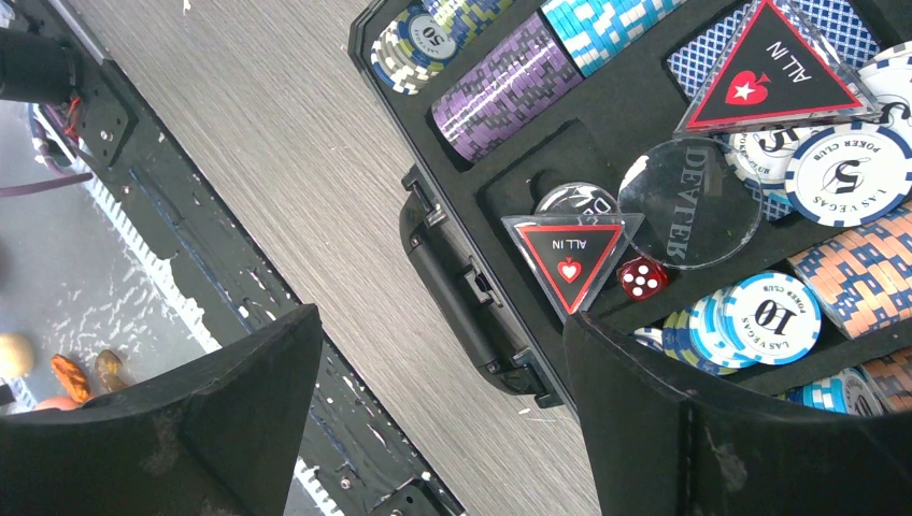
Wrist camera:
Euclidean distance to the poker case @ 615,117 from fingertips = 13.4 centimetres
